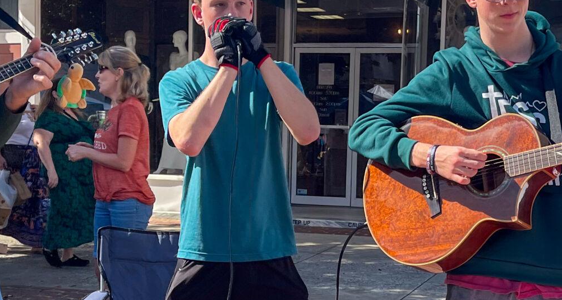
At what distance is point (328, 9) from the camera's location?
10.8 meters

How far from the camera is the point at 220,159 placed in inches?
102

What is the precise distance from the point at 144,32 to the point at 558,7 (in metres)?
5.25

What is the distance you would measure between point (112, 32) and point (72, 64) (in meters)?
8.56

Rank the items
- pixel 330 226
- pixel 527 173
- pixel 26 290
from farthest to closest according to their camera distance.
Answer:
pixel 330 226 > pixel 26 290 > pixel 527 173

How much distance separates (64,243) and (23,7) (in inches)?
186

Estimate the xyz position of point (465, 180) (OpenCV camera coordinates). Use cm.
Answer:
(55, 9, 245)

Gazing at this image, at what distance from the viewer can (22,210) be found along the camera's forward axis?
24.9ft

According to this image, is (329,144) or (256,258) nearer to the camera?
(256,258)

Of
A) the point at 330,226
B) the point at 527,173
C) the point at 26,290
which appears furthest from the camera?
the point at 330,226

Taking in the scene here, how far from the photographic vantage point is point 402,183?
9.13ft

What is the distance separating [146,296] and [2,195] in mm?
3760

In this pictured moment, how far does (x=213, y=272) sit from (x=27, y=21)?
9082mm

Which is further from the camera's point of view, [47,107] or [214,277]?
[47,107]

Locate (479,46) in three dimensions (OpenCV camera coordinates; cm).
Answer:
(62, -33, 256)

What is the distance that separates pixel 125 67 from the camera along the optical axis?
5.41 metres

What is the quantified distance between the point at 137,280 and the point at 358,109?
7282 mm

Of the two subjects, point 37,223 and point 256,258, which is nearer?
point 256,258

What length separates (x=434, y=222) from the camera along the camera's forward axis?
266cm

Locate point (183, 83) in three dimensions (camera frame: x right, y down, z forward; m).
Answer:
(-0.32, -0.22, 2.67)

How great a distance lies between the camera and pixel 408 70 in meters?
9.98

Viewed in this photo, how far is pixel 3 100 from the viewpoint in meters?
2.43

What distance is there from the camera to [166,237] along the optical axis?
391 centimetres
